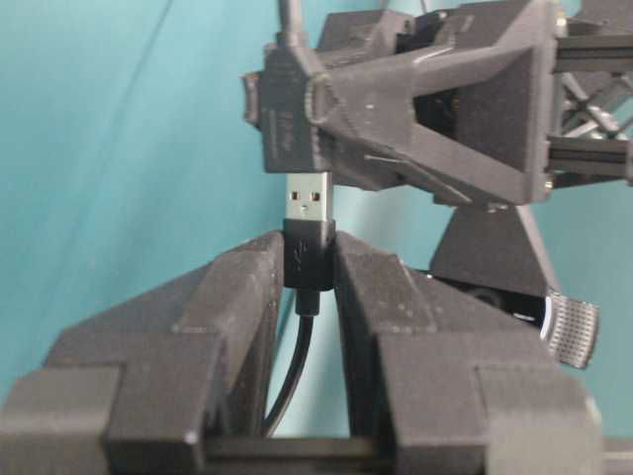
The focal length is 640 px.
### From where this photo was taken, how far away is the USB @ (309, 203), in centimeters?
15.5 cm

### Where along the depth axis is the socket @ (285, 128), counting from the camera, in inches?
4.7 in

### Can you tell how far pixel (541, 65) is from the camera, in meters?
0.142 m

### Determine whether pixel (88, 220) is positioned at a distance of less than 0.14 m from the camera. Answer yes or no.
No

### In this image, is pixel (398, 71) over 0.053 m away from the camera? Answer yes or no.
Yes

